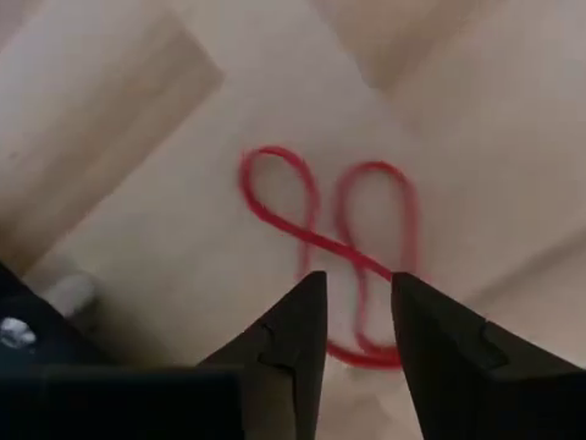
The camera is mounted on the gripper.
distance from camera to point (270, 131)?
Around 4.2 in.
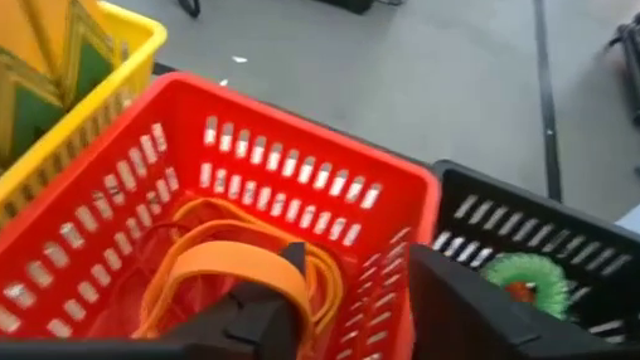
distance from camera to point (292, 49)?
Around 73.8 in.
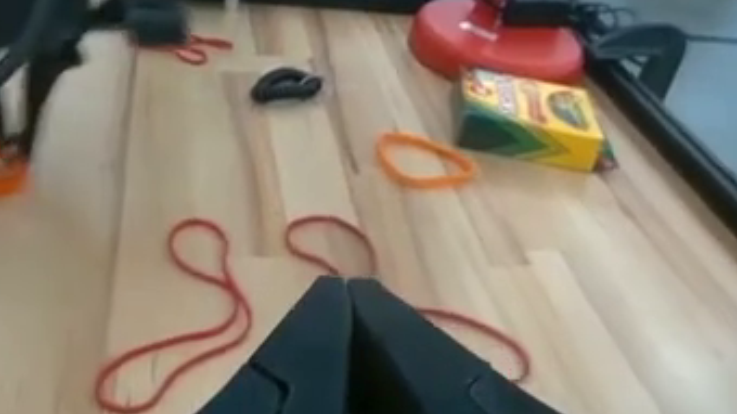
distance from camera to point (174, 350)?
Around 12.3 in.
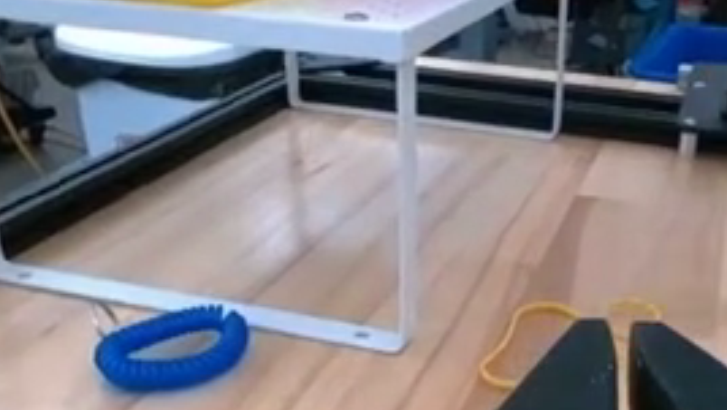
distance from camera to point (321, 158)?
Around 23.7 in.
